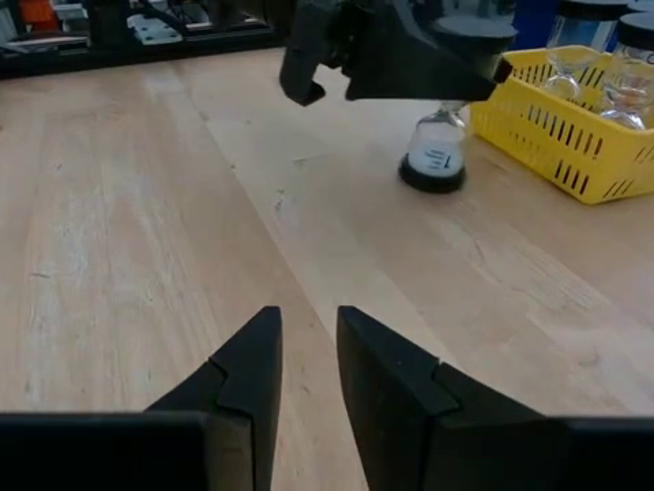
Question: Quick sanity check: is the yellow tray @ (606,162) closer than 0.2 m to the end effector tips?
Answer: No

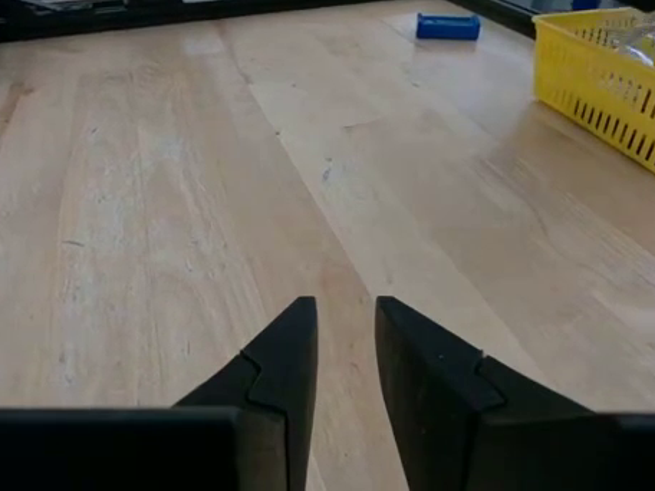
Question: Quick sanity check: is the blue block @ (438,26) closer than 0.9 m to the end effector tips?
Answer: Yes

